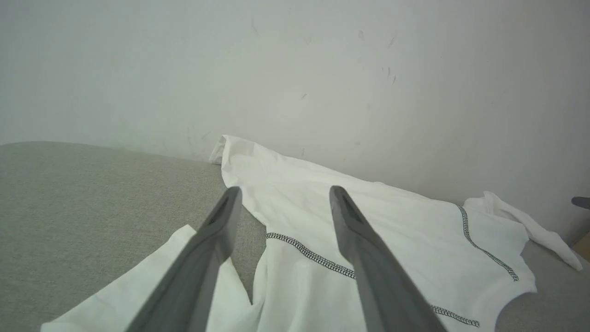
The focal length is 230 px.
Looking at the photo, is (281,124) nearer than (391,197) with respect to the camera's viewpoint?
No

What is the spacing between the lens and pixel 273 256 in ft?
0.734

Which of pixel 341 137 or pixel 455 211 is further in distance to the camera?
pixel 341 137

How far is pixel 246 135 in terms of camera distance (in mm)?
508

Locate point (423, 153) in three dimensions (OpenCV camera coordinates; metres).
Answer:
(0.327, -0.019, 0.560)

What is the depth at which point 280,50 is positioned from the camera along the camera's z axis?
42.7cm

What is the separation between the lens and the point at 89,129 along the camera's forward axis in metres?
0.475

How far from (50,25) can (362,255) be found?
60.8cm

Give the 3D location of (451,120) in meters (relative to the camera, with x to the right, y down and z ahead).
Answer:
(0.373, -0.095, 0.521)

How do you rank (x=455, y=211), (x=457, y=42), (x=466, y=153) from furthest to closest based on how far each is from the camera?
1. (x=466, y=153)
2. (x=457, y=42)
3. (x=455, y=211)

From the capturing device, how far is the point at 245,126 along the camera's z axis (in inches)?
19.60

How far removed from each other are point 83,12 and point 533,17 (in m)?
0.853

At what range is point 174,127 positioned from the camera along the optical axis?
1.606 ft

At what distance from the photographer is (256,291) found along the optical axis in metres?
0.189

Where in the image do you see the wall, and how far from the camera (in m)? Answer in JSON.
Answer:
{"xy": [295, 69], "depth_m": 0.446}

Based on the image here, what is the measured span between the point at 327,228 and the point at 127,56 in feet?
1.532

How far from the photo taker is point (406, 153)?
1.827 ft

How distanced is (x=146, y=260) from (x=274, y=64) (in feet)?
1.242
